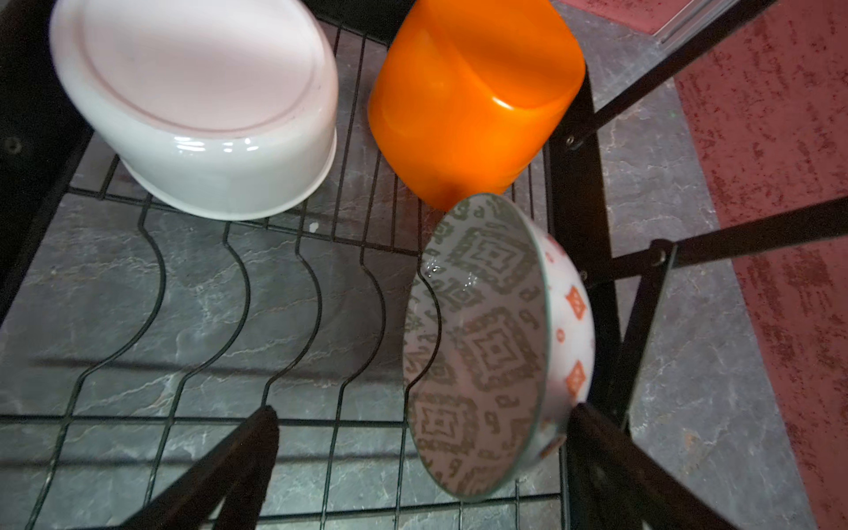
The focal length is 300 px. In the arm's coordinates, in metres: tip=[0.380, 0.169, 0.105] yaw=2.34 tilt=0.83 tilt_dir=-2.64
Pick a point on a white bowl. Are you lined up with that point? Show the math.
White bowl: at (197, 105)
Spot straight below the gripper: (372, 398)
Gap right in the picture ≈ -0.083 m
Gap up in the picture ≈ 0.105 m
Picture right, in the arm's axes = (cos(yaw), sin(yaw)) = (cos(2.34), sin(2.34)) = (-0.696, 0.718)
Picture up, in the arm's axes = (-sin(yaw), cos(yaw)) = (-0.718, -0.696)
Move = gap right × picture right + gap up × picture up = -0.083 × (-0.696, 0.718) + 0.105 × (-0.718, -0.696) = (-0.018, -0.133) m
New position = tip + move = (0.380, 0.169) + (-0.018, -0.133) = (0.362, 0.036) m
Length of the move = √((-0.018)² + (-0.133)²) = 0.134 m
Lined up (within 0.02 m)? 0.134 ≥ 0.02, so no
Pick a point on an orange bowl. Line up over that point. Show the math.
Orange bowl: at (473, 100)
Spot straight below the gripper: (372, 398)
Gap right in the picture ≈ 0.027 m
Gap up in the picture ≈ 0.126 m
Picture right, in the arm's axes = (cos(yaw), sin(yaw)) = (cos(2.34), sin(2.34)) = (-0.696, 0.718)
Picture up, in the arm's axes = (-sin(yaw), cos(yaw)) = (-0.718, -0.696)
Move = gap right × picture right + gap up × picture up = 0.027 × (-0.696, 0.718) + 0.126 × (-0.718, -0.696) = (-0.109, -0.068) m
New position = tip + move = (0.380, 0.169) + (-0.109, -0.068) = (0.271, 0.101) m
Length of the move = √((-0.109)² + (-0.068)²) = 0.128 m
Already lined up (within 0.02 m)? 0.128 ≥ 0.02, so no
